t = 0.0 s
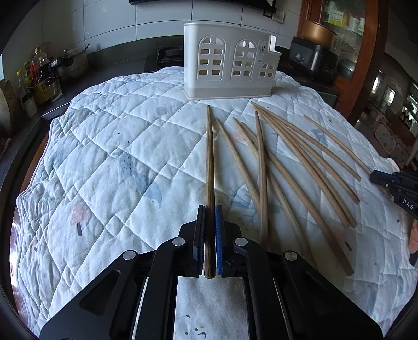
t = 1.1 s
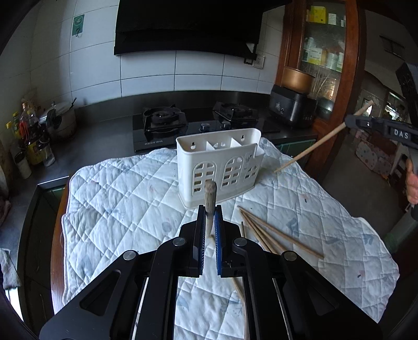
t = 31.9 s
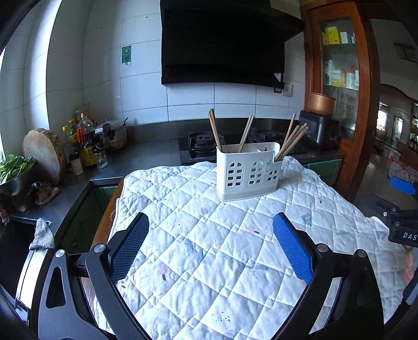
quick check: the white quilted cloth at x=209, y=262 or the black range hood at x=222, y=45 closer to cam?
The white quilted cloth.
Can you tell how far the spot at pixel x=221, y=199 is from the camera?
45.1 cm.
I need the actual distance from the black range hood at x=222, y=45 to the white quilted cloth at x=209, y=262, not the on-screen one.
112.6 cm.
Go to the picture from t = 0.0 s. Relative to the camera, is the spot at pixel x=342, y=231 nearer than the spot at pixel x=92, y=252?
Nope.
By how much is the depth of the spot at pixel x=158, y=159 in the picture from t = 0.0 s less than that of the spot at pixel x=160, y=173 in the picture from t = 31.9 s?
41.2 cm.
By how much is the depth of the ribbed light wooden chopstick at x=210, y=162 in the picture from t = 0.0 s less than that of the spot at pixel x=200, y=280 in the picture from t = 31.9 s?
7.2 cm.
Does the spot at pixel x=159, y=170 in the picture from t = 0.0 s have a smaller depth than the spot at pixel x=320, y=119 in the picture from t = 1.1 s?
Yep.
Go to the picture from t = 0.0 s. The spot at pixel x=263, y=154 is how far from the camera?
17.9 cm.
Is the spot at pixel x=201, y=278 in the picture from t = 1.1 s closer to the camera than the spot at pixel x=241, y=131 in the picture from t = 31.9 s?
Yep.
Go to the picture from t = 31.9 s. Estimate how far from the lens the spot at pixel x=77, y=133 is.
60.9 cm.
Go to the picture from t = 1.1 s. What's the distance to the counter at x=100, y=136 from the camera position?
61.6 cm.
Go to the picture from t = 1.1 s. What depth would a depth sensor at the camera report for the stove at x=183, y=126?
73.2 cm.
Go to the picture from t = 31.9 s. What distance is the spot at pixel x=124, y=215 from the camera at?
37.9 cm.
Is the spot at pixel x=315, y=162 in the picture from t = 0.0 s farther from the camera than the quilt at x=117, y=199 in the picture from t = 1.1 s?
Nope.
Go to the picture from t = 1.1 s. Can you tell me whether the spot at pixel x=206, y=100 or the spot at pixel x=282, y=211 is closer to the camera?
The spot at pixel x=282, y=211.
